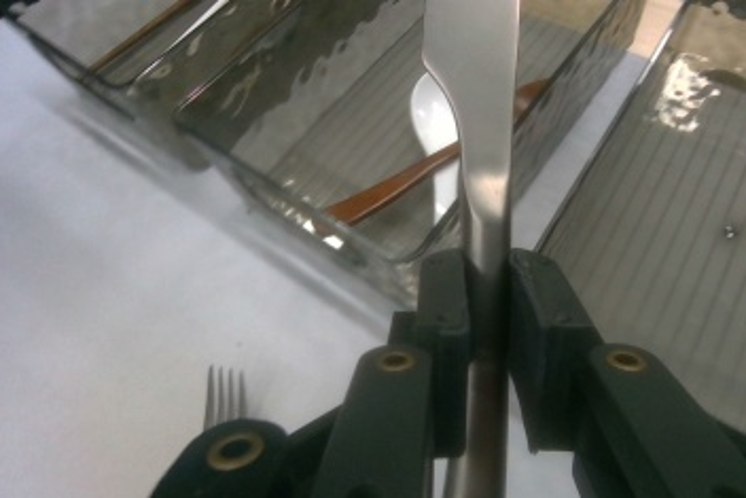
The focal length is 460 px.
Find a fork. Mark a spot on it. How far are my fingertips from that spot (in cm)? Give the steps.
Where the fingertips would meet: pixel (481, 281), depth ≈ 11.2 cm
Fork: pixel (225, 405), depth ≈ 24.0 cm
Forward = object depth - fingertip depth = 24.0 - 11.2 = 12.8 cm
Right of the fingertips ≈ -12.3 cm
Down from the fingertips ≈ 7.3 cm
Straight-line distance = sqrt(forward^2 + right^2 + down^2) = sqrt(12.8^2 + (-12.3)^2 + 7.3^2) = 19.2 cm
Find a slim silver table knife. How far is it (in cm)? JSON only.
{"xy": [471, 30], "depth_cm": 8.1}
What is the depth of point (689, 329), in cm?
23.7
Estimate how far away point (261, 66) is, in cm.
25.8
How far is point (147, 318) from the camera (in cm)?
26.5
